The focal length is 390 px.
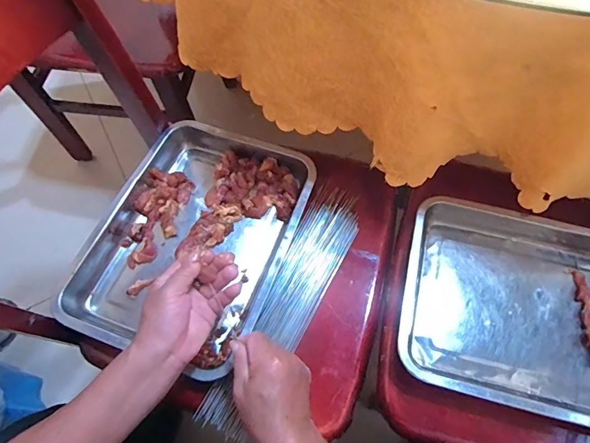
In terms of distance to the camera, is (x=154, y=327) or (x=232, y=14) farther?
(x=232, y=14)

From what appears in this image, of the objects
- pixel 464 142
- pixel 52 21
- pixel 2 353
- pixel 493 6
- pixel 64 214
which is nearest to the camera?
pixel 493 6

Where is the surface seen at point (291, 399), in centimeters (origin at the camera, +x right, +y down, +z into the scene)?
(-0.3, 17.6, 38.7)

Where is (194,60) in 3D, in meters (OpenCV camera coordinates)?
(-0.157, -0.253, 0.627)

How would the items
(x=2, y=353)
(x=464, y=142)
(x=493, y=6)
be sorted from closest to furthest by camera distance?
1. (x=493, y=6)
2. (x=464, y=142)
3. (x=2, y=353)

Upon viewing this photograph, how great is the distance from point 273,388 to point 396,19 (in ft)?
1.28

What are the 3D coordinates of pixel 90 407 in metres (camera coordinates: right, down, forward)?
(-0.191, 0.175, 0.381)

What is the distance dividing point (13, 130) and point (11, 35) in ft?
3.11

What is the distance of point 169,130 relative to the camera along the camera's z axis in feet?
2.15

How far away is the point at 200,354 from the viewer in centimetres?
50.8

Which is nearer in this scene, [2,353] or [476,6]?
[476,6]

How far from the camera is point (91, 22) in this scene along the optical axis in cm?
50.4

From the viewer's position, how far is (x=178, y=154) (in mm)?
665

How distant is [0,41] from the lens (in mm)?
425

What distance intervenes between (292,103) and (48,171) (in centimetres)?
90.2

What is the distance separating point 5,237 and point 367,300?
1051 millimetres

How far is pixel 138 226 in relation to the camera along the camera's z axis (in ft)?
1.96

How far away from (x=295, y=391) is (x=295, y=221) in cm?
23.9

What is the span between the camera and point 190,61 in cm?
63.1

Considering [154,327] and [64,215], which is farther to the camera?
[64,215]

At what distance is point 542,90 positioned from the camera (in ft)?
1.39

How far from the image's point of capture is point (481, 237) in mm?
573

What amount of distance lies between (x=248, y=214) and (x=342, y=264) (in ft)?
0.53
